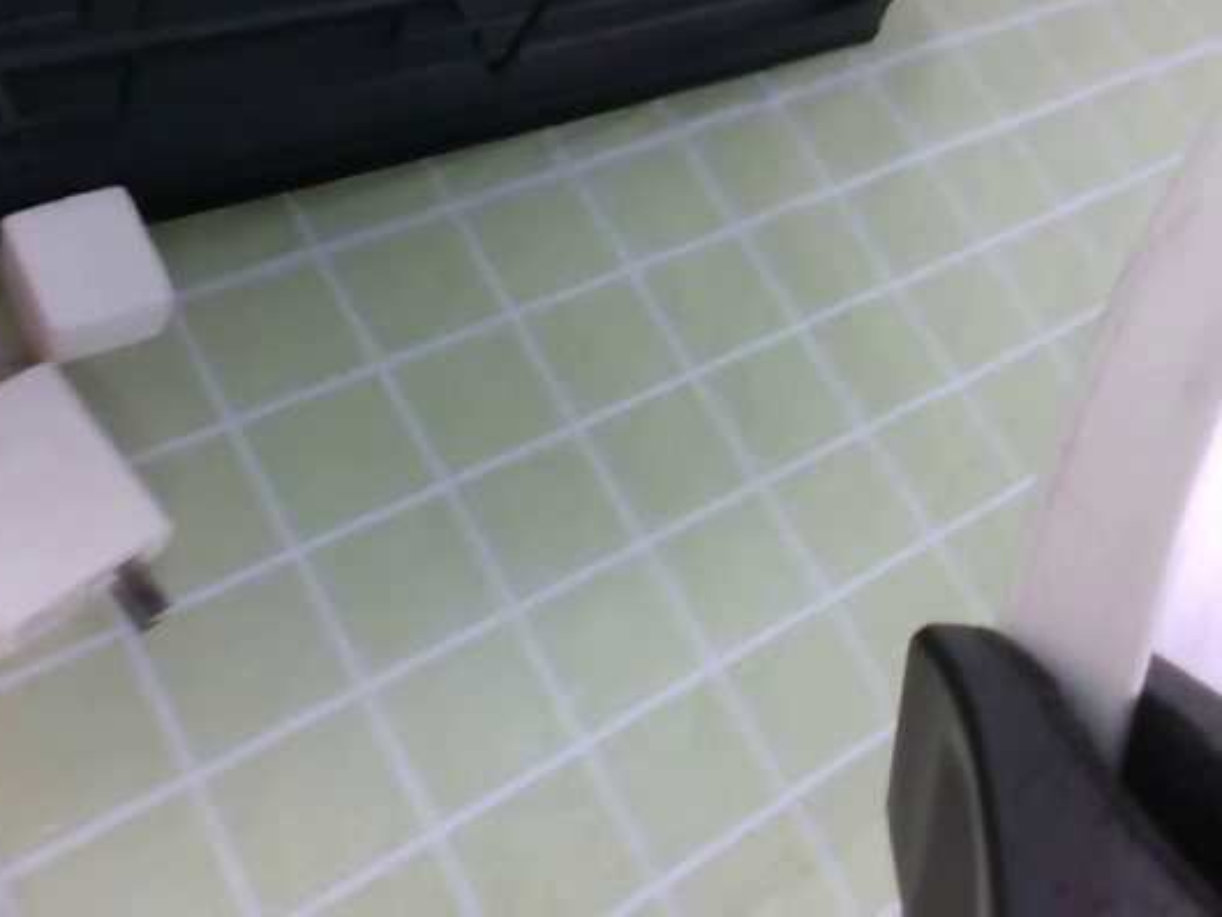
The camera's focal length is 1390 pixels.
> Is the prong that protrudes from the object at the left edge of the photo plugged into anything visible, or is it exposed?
The prong is exposed and is not plugged into anything visible.
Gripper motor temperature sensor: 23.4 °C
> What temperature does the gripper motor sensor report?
The gripper motor sensor reports a temperature of 23.4 °C.
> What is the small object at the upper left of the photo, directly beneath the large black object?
A white cube
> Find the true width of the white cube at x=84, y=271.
1.5 inches
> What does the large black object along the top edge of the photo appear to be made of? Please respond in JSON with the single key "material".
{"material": "plastic"}
